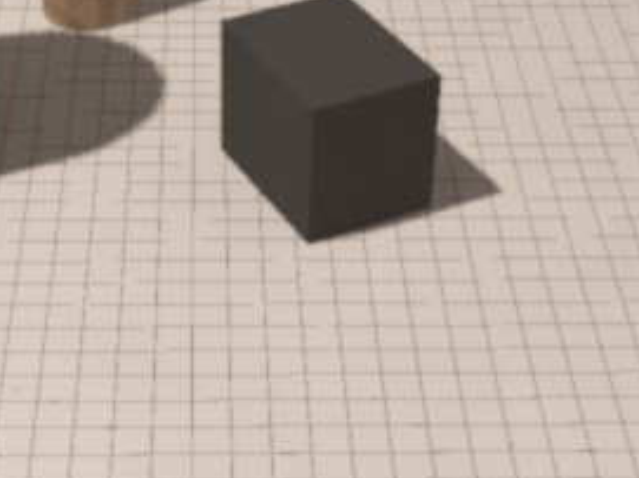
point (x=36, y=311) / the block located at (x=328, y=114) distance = 11.3 centimetres
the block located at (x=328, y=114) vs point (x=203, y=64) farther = Point (x=203, y=64)
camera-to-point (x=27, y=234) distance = 58.7 centimetres
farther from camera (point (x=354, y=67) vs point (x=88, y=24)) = Point (x=88, y=24)
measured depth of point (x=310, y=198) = 57.6 centimetres
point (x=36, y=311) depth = 55.4 centimetres
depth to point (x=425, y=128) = 58.5 centimetres
